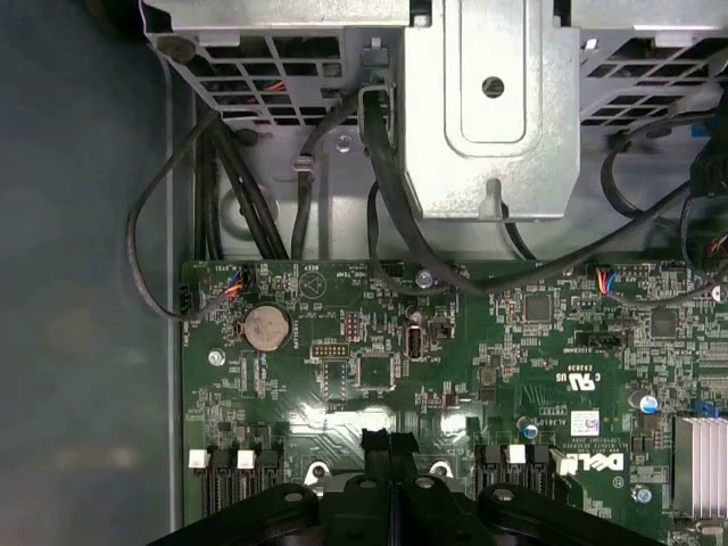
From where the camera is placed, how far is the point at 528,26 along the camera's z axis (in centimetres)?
12.3

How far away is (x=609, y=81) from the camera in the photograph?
161 millimetres

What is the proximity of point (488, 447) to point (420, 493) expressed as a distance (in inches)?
3.76

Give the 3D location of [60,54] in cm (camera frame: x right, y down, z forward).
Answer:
(-8.8, -6.5, 12.9)

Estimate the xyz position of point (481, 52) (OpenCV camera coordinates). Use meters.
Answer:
(0.032, -0.062, 0.123)

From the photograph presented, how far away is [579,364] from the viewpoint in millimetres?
206

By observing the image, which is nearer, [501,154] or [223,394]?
[501,154]

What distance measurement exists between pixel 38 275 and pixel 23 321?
0.013 m

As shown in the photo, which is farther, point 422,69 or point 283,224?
point 283,224

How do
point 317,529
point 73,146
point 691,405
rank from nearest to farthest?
point 317,529 → point 73,146 → point 691,405

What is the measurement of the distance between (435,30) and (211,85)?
0.286 feet

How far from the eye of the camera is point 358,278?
206 mm

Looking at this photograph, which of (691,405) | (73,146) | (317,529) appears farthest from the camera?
(691,405)

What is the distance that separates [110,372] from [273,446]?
0.273ft

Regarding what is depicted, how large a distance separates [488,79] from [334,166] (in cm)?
10.8

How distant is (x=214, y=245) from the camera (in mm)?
219

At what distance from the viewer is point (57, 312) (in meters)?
0.127

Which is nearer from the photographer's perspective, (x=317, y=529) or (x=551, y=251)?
(x=317, y=529)

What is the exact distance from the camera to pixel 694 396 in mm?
206

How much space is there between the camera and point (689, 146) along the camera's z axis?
21.9cm

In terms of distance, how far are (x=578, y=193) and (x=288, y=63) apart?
0.496ft

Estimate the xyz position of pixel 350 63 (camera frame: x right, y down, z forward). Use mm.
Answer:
(-4, -71, 147)

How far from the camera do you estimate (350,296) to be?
0.206 meters
